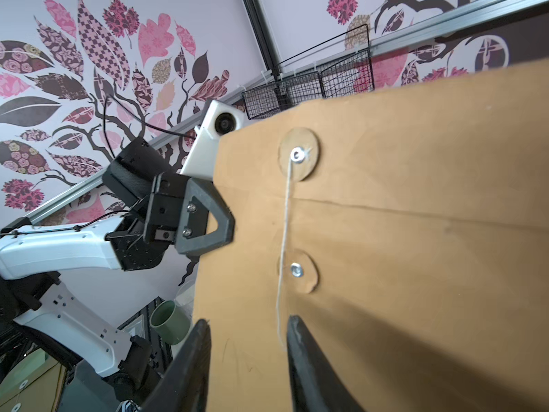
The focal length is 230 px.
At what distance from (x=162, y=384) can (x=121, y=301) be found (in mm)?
865

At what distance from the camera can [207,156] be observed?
22.3cm

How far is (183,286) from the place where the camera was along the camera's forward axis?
0.827 meters

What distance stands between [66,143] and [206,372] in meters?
0.749

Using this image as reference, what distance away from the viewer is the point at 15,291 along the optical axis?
1.000 ft

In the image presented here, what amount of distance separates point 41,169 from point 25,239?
15.73 inches

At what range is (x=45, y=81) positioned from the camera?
50.6cm

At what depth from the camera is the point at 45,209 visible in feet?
1.803

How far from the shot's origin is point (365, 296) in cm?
9.5

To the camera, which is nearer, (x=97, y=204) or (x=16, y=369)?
(x=97, y=204)

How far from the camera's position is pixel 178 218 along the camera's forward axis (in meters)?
0.212

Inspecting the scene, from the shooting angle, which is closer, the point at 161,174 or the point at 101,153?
the point at 161,174

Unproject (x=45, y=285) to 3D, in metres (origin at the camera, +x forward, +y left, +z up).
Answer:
(0.349, 0.387, -0.126)

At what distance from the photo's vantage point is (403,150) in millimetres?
82

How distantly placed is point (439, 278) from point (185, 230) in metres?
0.177

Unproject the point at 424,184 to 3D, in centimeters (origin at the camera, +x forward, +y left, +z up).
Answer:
(7.8, -4.6, 0.6)

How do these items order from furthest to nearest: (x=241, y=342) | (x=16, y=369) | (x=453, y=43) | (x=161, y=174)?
(x=16, y=369)
(x=453, y=43)
(x=161, y=174)
(x=241, y=342)
